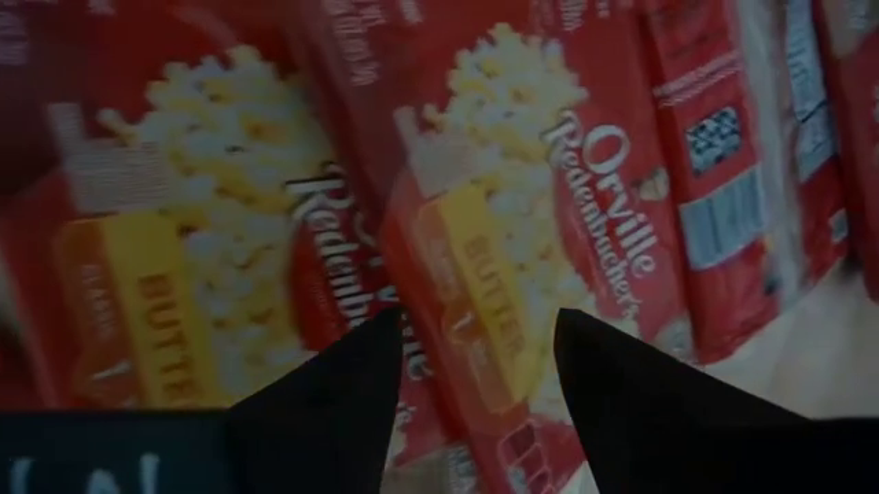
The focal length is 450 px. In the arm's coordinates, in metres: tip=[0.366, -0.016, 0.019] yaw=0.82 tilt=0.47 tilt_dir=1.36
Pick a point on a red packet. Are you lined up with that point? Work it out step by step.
Red packet: pixel (484, 96)
Spot straight below the gripper: (464, 319)
Gap right in the image ≈ 0.006 m
Gap up in the image ≈ 0.059 m
Image right, in the arm's axes = (cos(yaw), sin(yaw)) = (cos(0.82), sin(0.82)) = (0.682, 0.731)
Image up, in the arm's axes = (-sin(yaw), cos(yaw)) = (-0.731, 0.682)
Move = gap right × image right + gap up × image up = 0.006 × (0.682, 0.731) + 0.059 × (-0.731, 0.682) = (-0.039, 0.045) m
Target = tip + move = (0.366, -0.016) + (-0.039, 0.045) = (0.327, 0.029) m
Distance to move = √((-0.039)² + 0.045²) = 0.060 m
Lined up (within 0.02 m)? 0.060 ≥ 0.02, so no
